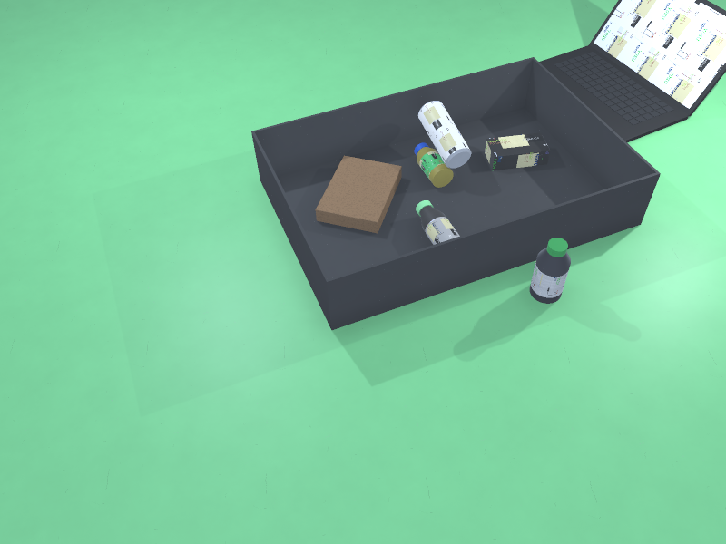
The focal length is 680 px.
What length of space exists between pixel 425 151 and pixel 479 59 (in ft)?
1.409

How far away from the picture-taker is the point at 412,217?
126.5 cm

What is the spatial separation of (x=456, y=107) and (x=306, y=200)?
0.379 meters

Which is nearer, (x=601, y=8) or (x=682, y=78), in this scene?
(x=682, y=78)

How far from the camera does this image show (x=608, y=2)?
5.845 ft

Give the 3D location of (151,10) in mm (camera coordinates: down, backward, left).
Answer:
(-696, -1818, 563)

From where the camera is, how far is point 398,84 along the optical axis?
155.7cm

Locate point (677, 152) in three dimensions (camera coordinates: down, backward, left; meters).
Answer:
(-0.239, -1.372, -0.631)

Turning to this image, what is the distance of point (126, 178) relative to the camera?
136.5 centimetres

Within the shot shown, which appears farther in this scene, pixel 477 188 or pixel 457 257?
pixel 477 188

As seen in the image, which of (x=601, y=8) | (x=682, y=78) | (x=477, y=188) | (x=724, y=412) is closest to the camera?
(x=724, y=412)

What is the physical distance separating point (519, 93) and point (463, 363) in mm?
676

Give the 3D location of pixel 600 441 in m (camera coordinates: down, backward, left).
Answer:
(0.238, -0.960, -0.333)

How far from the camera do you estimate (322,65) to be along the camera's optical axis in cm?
161.8

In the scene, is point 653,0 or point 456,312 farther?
point 653,0

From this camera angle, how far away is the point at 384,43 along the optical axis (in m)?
1.675

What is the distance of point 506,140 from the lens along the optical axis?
4.426ft

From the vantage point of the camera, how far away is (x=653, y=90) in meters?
1.495

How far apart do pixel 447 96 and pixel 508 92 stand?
14.8cm

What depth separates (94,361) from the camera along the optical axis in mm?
1073

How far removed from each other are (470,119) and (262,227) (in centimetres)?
51.1

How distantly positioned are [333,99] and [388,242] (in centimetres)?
46.4

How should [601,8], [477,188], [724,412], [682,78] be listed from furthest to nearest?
[601,8], [682,78], [477,188], [724,412]
